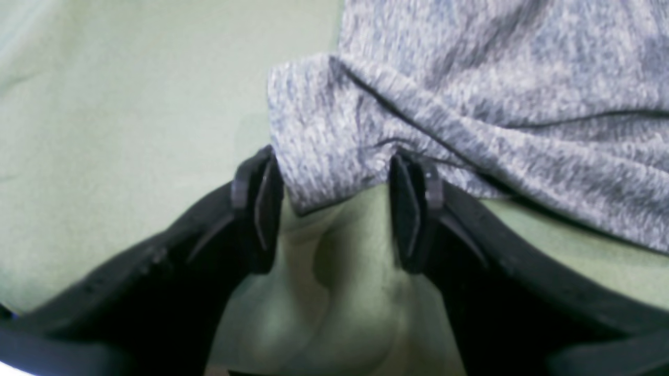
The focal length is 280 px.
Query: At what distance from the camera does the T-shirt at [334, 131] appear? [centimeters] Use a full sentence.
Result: In this image, the depth of the T-shirt at [334, 131] is roughly 10.7 centimeters.
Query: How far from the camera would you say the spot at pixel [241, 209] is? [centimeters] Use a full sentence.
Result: From the viewpoint of this photo, the spot at pixel [241, 209] is 7.5 centimeters away.
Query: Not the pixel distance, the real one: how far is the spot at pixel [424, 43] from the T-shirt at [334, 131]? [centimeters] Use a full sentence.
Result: The distance of the spot at pixel [424, 43] from the T-shirt at [334, 131] is about 5.3 centimeters.
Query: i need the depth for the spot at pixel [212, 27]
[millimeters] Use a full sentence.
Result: The spot at pixel [212, 27] lies at roughly 132 millimeters from the camera.
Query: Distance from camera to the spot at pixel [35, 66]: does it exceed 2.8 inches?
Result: Yep.
